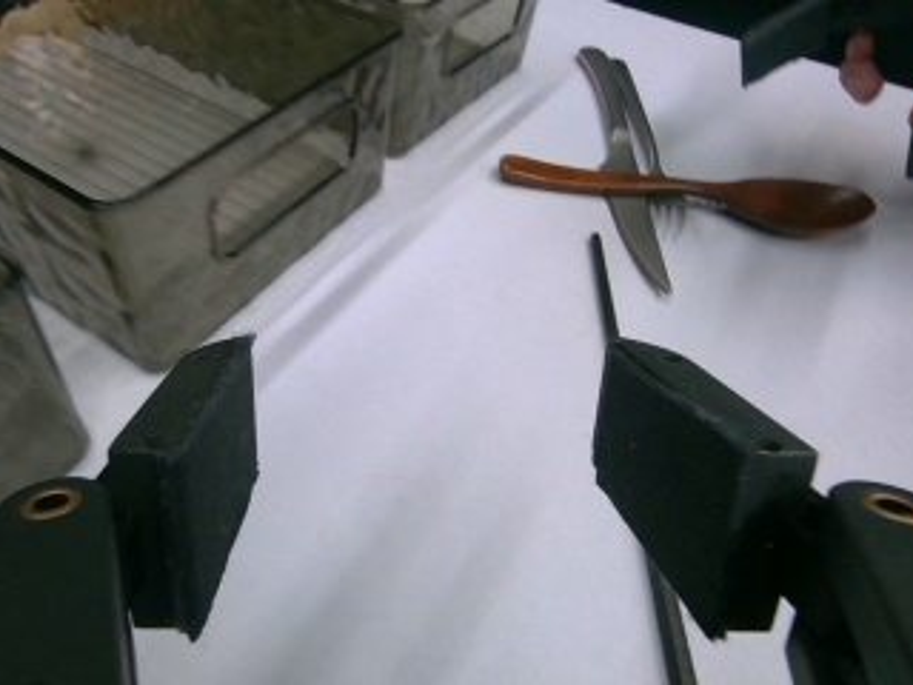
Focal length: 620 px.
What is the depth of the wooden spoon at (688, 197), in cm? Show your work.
Physical span ≈ 17.6 cm
Endpoints: (504, 179), (868, 215)
Apparent span = sqrt((868 - 504)^2 + (215 - 179)^2) = 366 px
Distance = focal length * physical span / apparent span = 620 * 17.6 / 366 = 29.8 cm
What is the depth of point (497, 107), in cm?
36.4
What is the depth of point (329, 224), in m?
0.274
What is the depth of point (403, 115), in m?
0.305
